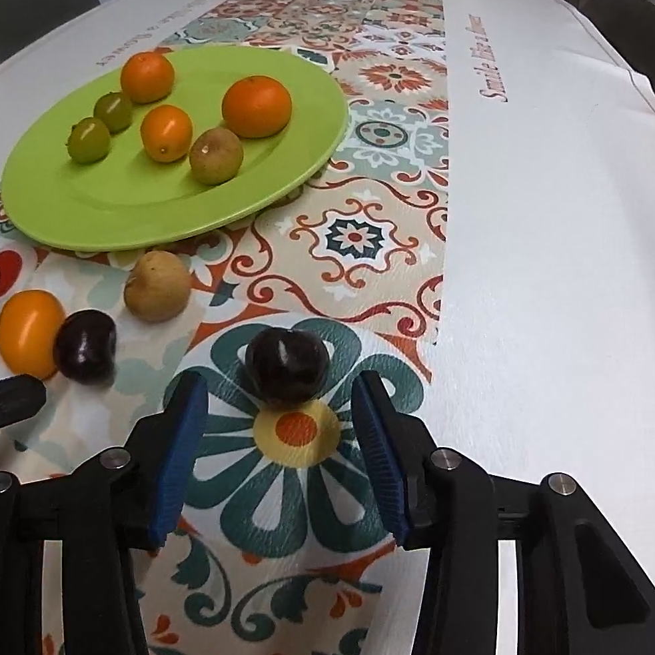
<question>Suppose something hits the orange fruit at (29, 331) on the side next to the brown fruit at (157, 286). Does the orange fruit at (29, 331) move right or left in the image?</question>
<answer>Left.</answer>
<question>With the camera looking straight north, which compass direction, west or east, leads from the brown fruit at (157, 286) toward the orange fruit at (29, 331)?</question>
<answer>West.</answer>
